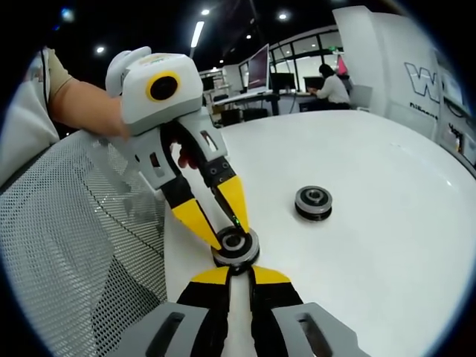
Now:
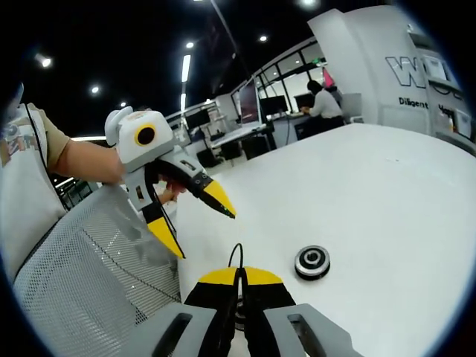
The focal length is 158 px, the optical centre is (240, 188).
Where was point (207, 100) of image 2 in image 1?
[214, 68]
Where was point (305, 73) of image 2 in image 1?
[319, 57]
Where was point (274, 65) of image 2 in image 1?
[289, 43]
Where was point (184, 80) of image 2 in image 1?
[193, 46]
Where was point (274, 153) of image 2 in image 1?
[278, 118]
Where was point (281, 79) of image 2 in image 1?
[293, 59]
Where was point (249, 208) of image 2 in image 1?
[248, 157]
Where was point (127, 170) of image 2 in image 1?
moved
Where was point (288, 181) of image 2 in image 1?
[290, 140]
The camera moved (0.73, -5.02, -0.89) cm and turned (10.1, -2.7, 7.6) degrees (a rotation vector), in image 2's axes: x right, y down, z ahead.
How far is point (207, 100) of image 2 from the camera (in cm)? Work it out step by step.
Match in image 1: (214, 68)
Lens distortion: too large to triangulate
Depth: about 461.9 cm
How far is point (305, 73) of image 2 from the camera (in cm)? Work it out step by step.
Match in image 1: (319, 57)
Lens distortion: too large to triangulate
Depth: about 259.3 cm
